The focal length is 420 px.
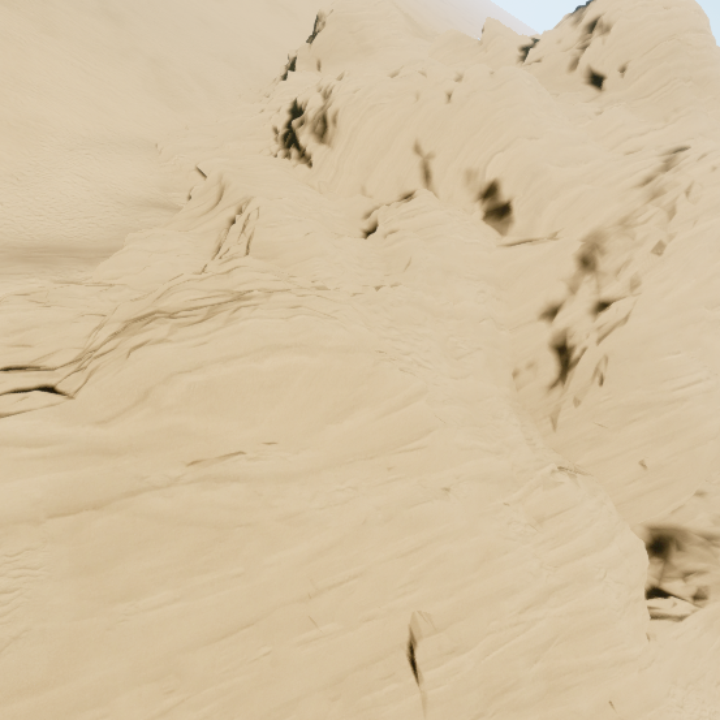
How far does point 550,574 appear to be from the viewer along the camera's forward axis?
15959 mm

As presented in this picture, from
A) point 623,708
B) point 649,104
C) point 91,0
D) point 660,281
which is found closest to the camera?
point 623,708

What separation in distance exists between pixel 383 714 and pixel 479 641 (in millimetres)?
4203

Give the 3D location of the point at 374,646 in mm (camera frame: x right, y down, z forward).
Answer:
(537, 10856, 15363)

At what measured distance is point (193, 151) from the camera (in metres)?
35.7

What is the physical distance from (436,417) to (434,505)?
309cm

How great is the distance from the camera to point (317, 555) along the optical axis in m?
13.6

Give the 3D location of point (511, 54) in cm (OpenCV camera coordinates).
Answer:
(1145, -2316, 3263)

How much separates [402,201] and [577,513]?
1882 cm

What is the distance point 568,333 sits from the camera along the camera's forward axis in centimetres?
2184

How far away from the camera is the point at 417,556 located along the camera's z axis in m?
14.0

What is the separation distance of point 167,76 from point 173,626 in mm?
52648

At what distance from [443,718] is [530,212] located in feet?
77.2

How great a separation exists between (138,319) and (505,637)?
17.1m

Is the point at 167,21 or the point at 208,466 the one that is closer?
the point at 208,466

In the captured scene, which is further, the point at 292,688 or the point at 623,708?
the point at 623,708

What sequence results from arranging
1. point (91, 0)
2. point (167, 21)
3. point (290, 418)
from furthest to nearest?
point (167, 21) > point (91, 0) > point (290, 418)

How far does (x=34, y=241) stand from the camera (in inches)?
994

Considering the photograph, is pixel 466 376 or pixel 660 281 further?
pixel 660 281

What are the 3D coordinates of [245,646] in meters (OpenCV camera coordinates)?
(-3.65, 9.14, 12.91)

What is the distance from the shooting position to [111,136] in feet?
114

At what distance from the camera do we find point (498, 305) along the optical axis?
23224 mm

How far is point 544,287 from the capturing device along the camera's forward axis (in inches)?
943
